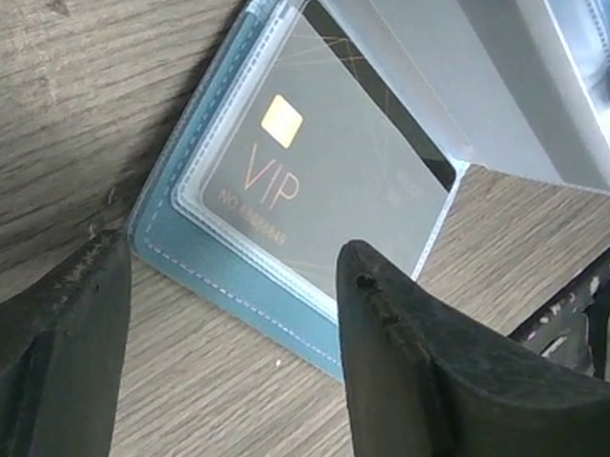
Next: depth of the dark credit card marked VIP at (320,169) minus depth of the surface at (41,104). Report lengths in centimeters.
~4.5 centimetres
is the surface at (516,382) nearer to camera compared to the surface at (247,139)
Yep
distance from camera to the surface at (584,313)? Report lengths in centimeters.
~33.7 centimetres
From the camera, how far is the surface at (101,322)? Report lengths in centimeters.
~11.6 centimetres
